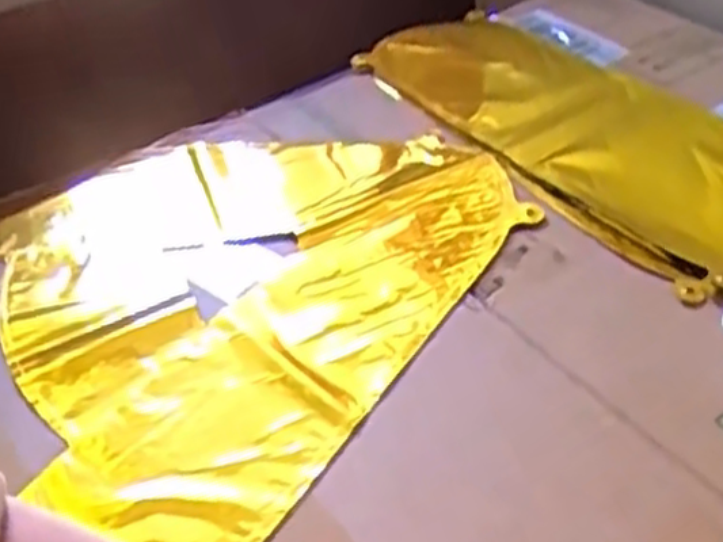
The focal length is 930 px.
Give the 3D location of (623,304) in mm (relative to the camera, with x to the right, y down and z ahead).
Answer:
(134, 17, 468)

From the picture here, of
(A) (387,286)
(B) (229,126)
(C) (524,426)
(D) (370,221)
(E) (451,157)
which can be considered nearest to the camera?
(C) (524,426)

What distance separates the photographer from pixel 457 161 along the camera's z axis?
580 millimetres

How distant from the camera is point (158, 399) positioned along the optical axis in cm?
45.5

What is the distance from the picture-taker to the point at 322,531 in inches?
15.34

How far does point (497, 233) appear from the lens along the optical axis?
516 millimetres

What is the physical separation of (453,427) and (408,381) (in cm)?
3.7

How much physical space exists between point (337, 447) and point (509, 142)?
0.26 meters

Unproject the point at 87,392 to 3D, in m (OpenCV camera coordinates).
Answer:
(-0.134, 0.060, 0.465)

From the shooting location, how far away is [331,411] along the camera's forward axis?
1.428ft

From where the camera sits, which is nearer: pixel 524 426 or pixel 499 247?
pixel 524 426

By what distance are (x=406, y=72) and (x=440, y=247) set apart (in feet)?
0.84

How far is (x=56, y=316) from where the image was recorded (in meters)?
0.52

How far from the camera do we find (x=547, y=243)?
1.690ft

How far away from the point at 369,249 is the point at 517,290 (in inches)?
3.31

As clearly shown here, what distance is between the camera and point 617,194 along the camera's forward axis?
0.53 m

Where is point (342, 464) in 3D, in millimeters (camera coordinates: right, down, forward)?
(-8, 86, 410)

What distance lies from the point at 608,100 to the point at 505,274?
7.65 inches

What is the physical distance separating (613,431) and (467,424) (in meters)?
0.07

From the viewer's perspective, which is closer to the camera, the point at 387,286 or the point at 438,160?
the point at 387,286

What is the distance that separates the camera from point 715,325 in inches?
17.68

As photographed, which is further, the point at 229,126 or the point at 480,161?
the point at 229,126

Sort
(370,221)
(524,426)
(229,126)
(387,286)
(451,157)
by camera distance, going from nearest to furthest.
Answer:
1. (524,426)
2. (387,286)
3. (370,221)
4. (451,157)
5. (229,126)
